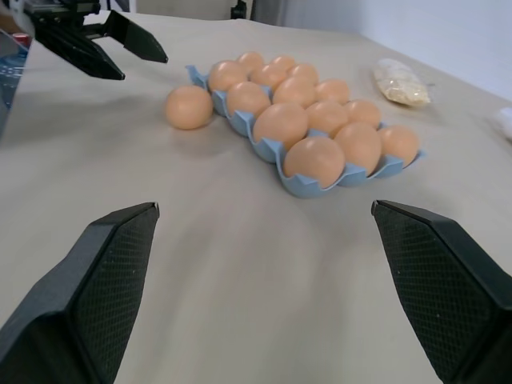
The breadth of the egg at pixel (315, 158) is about 4.0 cm.
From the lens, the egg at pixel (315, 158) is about 22.2 cm away.
